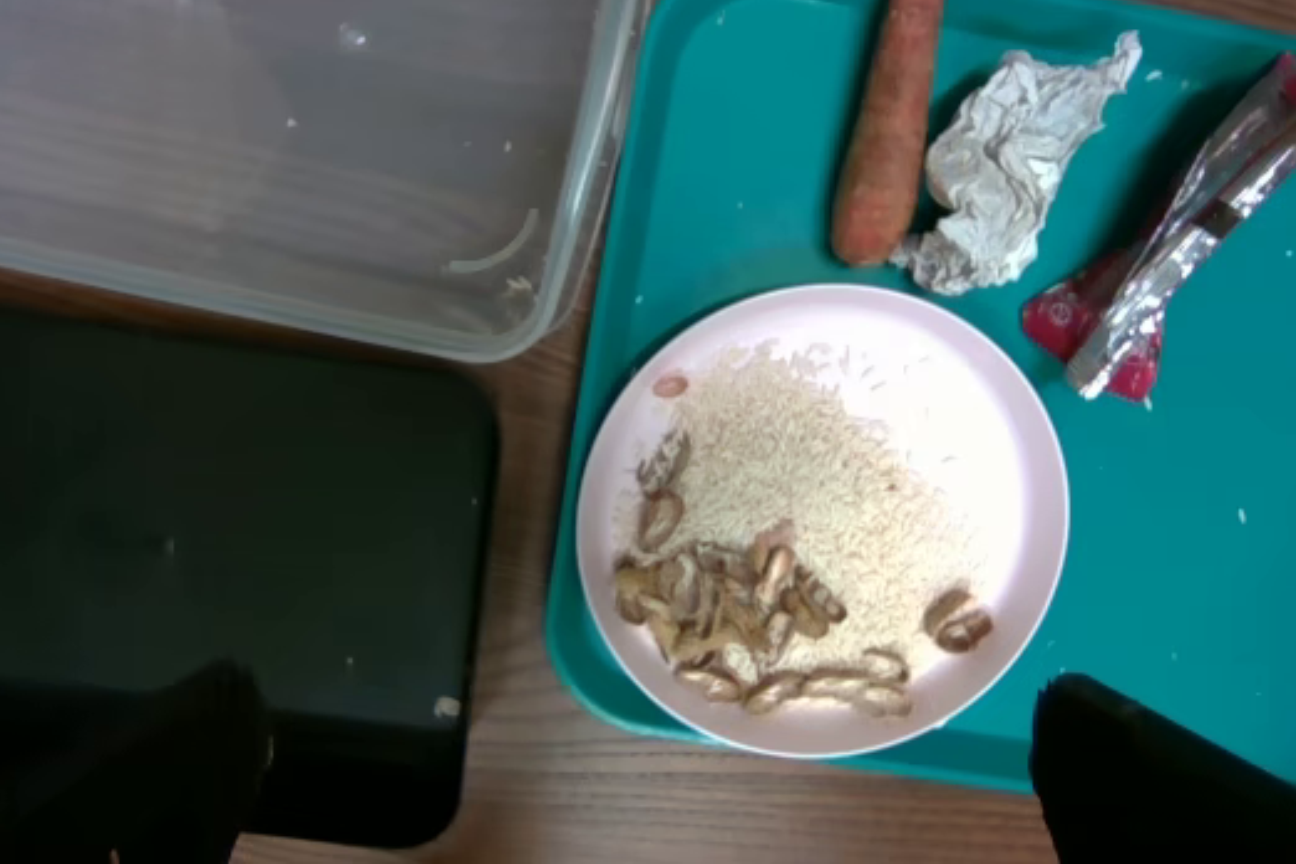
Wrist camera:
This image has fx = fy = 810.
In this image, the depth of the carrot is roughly 274 millimeters.
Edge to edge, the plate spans 186 millimeters.
